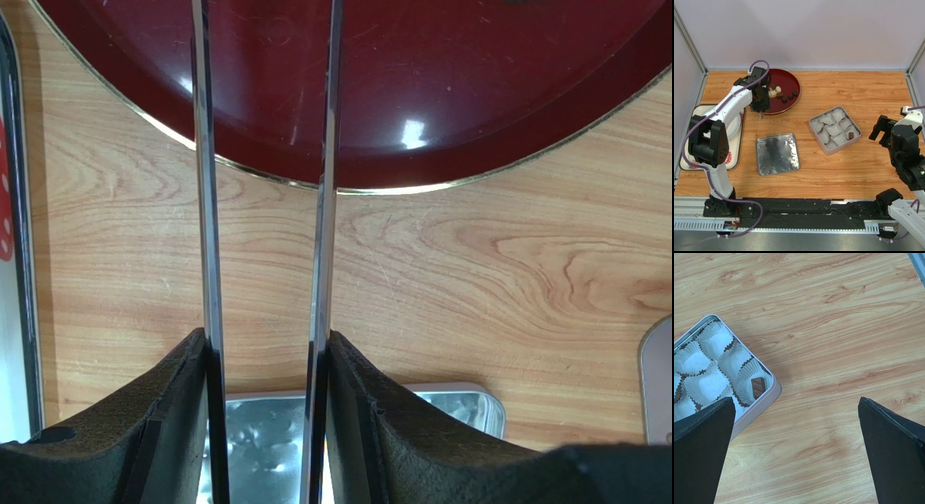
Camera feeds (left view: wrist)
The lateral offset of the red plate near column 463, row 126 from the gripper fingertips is 8.4 cm right.
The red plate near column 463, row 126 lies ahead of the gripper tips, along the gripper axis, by 10.9 cm.
